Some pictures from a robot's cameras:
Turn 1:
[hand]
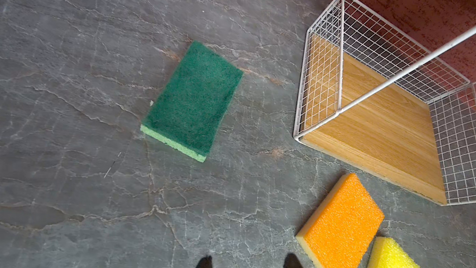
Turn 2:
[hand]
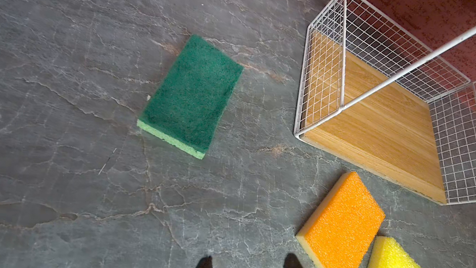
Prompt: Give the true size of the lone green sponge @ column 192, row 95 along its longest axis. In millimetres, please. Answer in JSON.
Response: {"value_mm": 116}

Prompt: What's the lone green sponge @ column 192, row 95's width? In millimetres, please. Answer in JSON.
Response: {"value_mm": 66}

